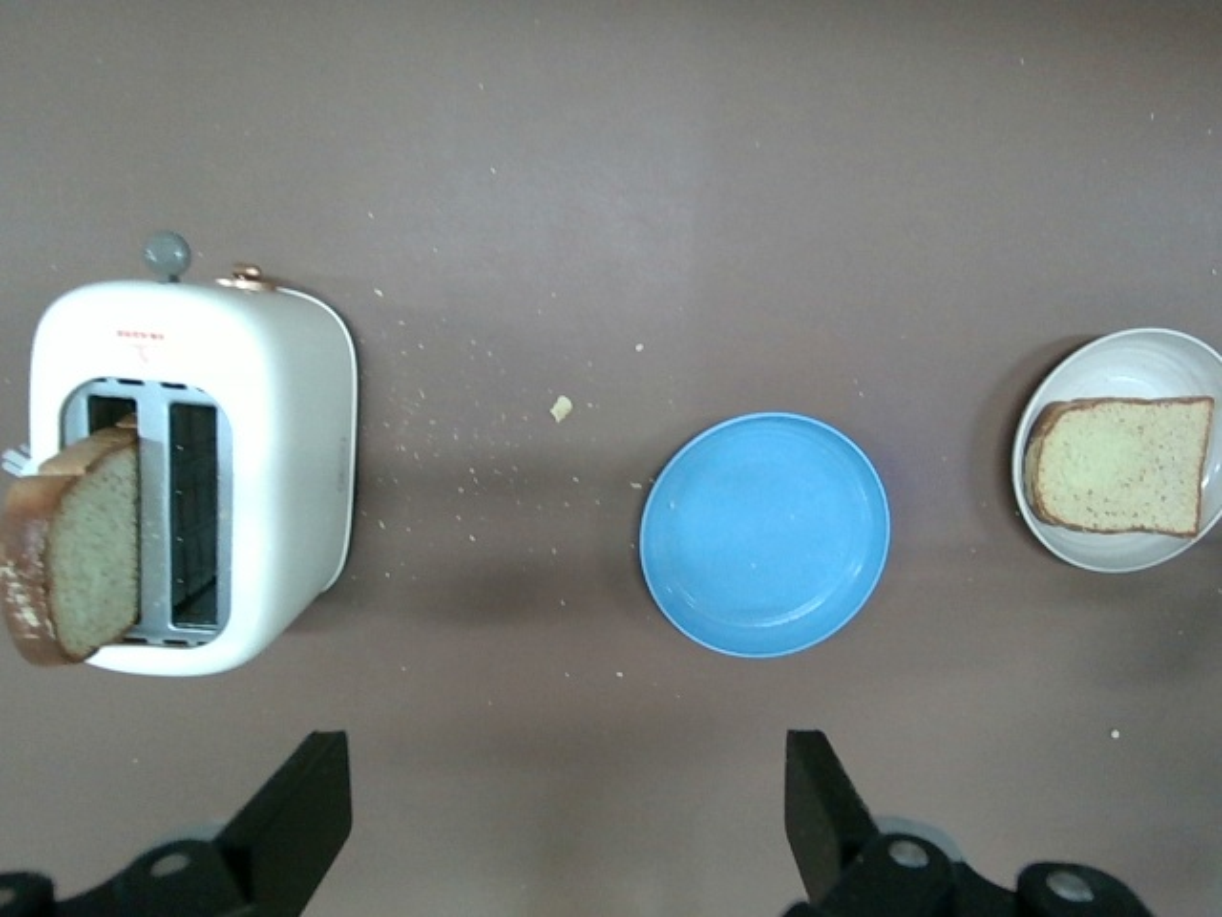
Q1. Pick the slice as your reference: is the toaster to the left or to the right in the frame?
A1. left

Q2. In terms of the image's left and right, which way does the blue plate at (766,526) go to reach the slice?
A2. right

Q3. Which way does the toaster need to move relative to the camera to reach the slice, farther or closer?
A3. farther

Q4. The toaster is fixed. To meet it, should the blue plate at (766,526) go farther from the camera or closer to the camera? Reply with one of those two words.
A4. closer

